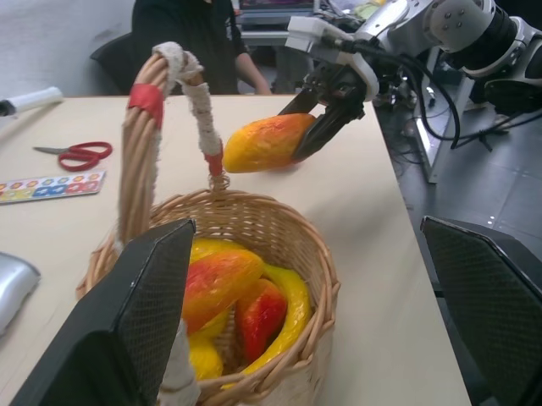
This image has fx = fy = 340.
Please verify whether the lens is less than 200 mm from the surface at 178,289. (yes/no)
yes
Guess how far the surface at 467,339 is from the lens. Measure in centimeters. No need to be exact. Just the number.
8
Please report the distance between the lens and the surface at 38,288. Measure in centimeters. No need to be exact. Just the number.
39
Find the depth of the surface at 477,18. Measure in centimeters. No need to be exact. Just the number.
29
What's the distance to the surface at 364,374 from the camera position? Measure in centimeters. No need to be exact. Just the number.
29
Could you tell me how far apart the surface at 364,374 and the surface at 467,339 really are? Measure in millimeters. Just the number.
247
